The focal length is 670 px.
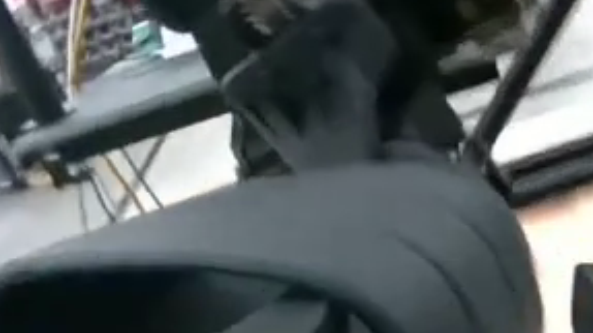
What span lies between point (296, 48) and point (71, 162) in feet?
3.07

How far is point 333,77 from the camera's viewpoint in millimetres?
228

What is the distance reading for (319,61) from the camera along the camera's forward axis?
22.7cm

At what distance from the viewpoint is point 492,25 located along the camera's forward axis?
243 millimetres

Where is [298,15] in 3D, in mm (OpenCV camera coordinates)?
(2, -51, 229)

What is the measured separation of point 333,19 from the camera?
0.23m

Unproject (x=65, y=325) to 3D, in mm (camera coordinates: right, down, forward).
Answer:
(-44, 31, 138)

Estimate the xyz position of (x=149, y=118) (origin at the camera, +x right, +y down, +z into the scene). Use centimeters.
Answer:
(-21.5, -7.1, 105.5)

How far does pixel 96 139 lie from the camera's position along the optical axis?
1.07m

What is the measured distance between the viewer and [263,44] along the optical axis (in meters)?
0.23

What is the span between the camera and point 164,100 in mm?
1047

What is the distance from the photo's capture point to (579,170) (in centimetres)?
63.5

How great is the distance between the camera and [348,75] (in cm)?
22.8
